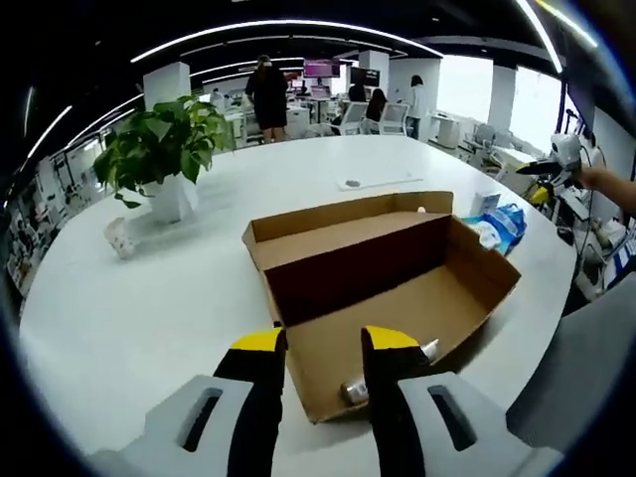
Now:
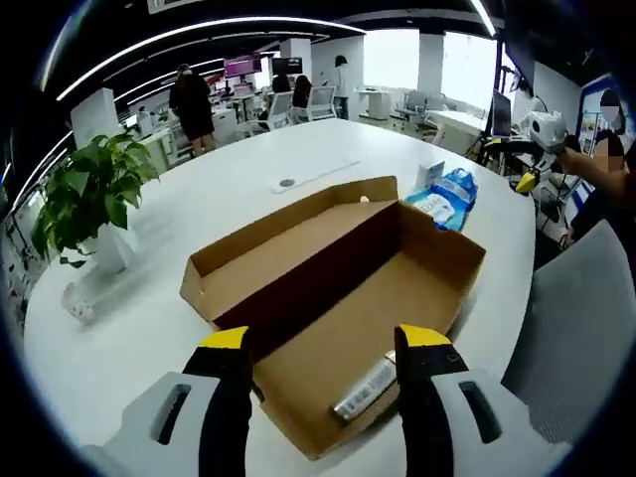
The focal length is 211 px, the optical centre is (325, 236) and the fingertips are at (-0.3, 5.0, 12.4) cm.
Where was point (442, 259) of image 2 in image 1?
[480, 278]
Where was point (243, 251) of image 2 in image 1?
[301, 230]
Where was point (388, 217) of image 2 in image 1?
[438, 230]
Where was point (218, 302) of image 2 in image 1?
[269, 260]
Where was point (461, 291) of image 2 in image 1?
[491, 308]
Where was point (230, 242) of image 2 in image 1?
[291, 218]
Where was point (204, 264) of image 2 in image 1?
[261, 232]
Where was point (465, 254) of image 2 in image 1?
[501, 274]
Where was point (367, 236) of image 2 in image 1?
[416, 240]
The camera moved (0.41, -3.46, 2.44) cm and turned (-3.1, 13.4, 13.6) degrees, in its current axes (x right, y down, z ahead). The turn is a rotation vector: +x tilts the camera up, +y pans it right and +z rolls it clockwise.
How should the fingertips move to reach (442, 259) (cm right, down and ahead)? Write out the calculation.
Same point in image 1: (480, 278)
Lens distortion: too large to triangulate
Depth by eye ≈ 27.6 cm
Right of the camera ≈ 17.4 cm
Down from the camera ≈ 3.5 cm
Offset = (right, down, depth) − fingertips = (17.4, 3.5, 27.6) − (-0.3, 5.0, 12.4) = (17.7, -1.5, 15.2) cm
Between the fingers? no
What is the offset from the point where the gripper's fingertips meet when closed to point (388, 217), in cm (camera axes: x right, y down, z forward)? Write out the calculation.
Same point in image 1: (438, 230)
Lens distortion: too large to triangulate
Depth by eye ≈ 29.3 cm
Right of the camera ≈ 9.0 cm
Down from the camera ≈ -2.7 cm
Offset = (right, down, depth) − fingertips = (9.0, -2.7, 29.3) − (-0.3, 5.0, 12.4) = (9.3, -7.7, 16.9) cm
Between the fingers? no
